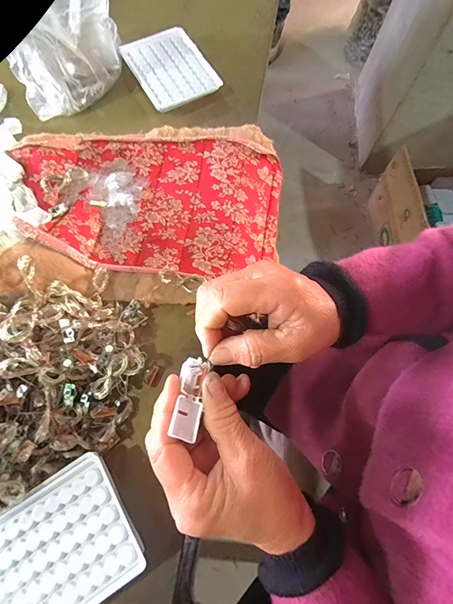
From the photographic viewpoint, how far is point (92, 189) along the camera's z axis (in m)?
0.386

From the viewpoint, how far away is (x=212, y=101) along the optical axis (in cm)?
45.5

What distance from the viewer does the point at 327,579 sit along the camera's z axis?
0.215 m

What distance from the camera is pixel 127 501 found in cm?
29.4

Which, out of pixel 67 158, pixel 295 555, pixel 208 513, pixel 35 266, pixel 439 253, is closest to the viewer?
pixel 208 513

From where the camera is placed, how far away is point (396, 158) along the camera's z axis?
97.7 centimetres

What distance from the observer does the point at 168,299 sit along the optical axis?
35.3 cm

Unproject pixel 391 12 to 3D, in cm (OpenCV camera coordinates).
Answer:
(60.4, -105.9, 119.5)

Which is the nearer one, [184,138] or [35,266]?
[35,266]

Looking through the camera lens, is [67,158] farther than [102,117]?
No

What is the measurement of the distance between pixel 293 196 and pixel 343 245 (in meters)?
0.265

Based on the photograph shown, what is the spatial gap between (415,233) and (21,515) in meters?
1.026

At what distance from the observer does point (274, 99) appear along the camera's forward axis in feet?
4.493

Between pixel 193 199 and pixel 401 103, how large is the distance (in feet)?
3.160

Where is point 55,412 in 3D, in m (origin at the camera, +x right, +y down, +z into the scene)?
(-0.151, 0.097, 0.288)

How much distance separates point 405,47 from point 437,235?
1.119 metres

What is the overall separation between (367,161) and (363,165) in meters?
0.021

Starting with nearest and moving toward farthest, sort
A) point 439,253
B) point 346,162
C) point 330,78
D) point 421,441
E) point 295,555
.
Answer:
1. point 295,555
2. point 421,441
3. point 439,253
4. point 346,162
5. point 330,78

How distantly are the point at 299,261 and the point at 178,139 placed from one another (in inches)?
32.29

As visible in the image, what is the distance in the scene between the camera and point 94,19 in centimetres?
37.4

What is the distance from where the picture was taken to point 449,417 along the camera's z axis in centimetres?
24.3

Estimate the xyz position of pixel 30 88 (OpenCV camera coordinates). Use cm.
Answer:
(-25.2, -27.5, 42.1)

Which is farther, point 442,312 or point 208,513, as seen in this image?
point 442,312
